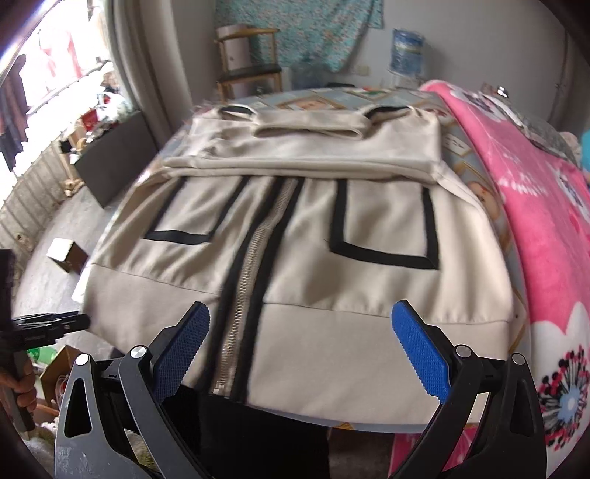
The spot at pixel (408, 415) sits 0.116m from the camera.
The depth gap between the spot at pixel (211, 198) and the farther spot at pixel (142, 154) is 0.885m.
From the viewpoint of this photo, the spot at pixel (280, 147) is 0.320m away.
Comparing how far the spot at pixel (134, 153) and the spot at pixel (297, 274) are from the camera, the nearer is the spot at pixel (297, 274).
